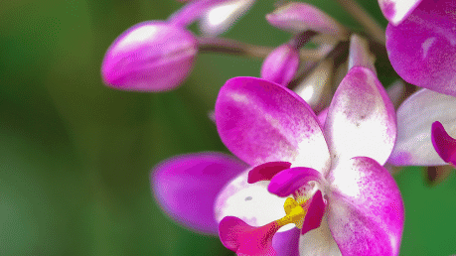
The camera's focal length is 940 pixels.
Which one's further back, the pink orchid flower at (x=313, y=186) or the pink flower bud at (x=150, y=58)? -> The pink flower bud lies farther out.
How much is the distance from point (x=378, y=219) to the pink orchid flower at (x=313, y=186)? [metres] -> roughly 0.012 m
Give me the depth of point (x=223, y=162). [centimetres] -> I'd estimate 17.6 cm.
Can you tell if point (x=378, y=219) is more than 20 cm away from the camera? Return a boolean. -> false
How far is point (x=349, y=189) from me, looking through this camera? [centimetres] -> About 14.0 cm.
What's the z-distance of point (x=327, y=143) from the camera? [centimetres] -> About 14.5 cm.
